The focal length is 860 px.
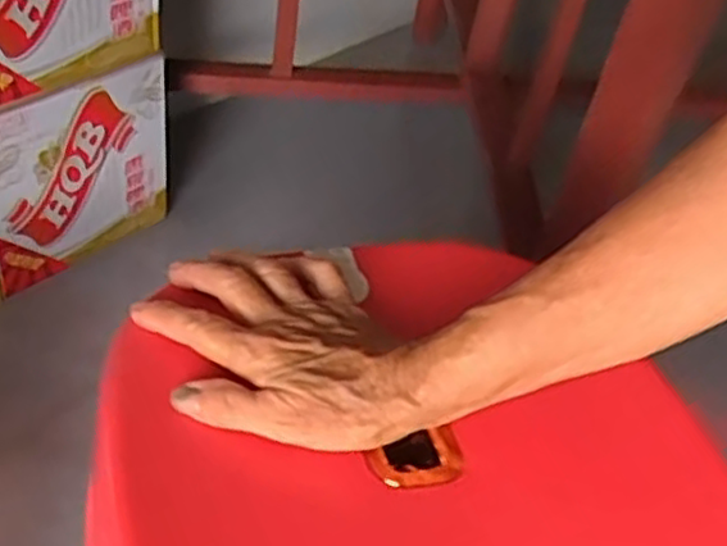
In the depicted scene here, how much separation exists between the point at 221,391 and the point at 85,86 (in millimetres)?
791

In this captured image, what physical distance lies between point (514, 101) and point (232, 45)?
0.47 m

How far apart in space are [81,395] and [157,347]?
902 mm

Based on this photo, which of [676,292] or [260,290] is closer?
[676,292]

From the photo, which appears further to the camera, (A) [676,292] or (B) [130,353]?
(B) [130,353]

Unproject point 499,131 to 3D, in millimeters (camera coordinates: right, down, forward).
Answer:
(202, -219, 1387)

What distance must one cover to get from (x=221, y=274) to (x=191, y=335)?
3.7 cm

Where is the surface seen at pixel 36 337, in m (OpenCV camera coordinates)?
(-0.463, 0.092, 1.166)

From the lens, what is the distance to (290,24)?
130.7 centimetres

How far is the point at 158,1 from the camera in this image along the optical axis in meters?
1.11

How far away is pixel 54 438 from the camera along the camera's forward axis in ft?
4.09

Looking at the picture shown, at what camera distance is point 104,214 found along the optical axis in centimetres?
121.1

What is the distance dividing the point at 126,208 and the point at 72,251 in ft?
0.35

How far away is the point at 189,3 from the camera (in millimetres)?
1210

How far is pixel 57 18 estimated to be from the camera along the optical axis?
0.98 m

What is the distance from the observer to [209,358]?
1.335ft

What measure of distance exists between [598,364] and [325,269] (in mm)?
145

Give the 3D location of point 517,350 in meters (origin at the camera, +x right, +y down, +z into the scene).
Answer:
(0.062, 0.032, 0.374)

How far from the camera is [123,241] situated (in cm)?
127.0

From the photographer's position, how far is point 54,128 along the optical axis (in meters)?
1.06
